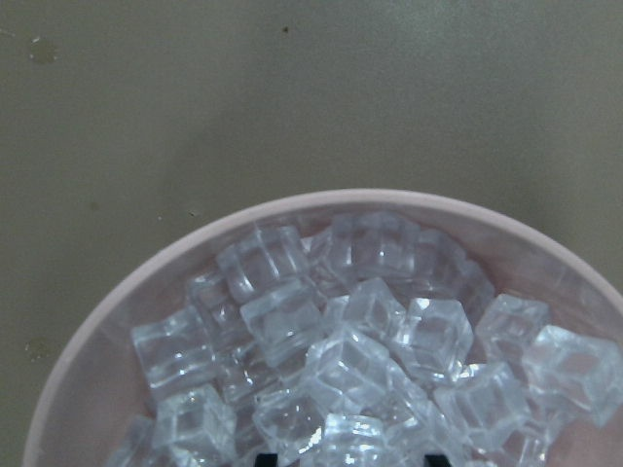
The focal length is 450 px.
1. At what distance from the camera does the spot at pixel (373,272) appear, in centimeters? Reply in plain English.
The spot at pixel (373,272) sits 16.4 centimeters from the camera.
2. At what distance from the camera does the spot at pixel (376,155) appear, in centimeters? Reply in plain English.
The spot at pixel (376,155) sits 21.7 centimeters from the camera.
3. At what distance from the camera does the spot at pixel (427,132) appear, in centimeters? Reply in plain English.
The spot at pixel (427,132) sits 21.5 centimeters from the camera.
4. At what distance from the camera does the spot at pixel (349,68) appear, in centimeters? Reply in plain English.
The spot at pixel (349,68) sits 21.1 centimeters from the camera.
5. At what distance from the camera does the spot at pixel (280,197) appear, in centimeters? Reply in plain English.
The spot at pixel (280,197) sits 22.0 centimeters from the camera.
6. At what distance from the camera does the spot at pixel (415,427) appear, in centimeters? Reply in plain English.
The spot at pixel (415,427) sits 16.8 centimeters from the camera.
